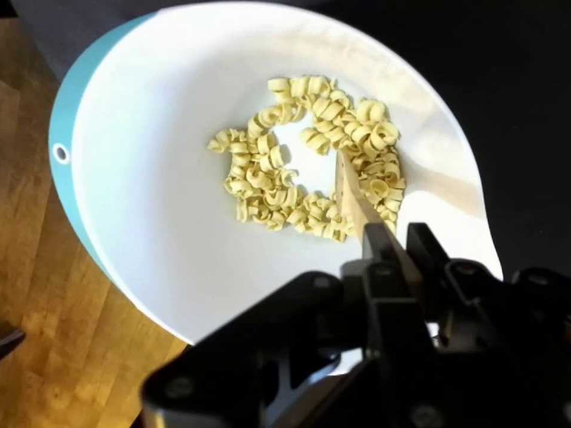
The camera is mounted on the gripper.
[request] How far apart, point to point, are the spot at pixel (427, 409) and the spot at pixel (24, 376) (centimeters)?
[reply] 263cm
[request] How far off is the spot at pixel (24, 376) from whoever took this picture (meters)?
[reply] 2.24m
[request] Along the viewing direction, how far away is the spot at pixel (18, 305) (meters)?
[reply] 2.03m
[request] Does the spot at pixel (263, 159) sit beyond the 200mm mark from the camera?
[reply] yes
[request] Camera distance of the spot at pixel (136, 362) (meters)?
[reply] 1.97m
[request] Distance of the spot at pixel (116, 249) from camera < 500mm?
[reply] yes
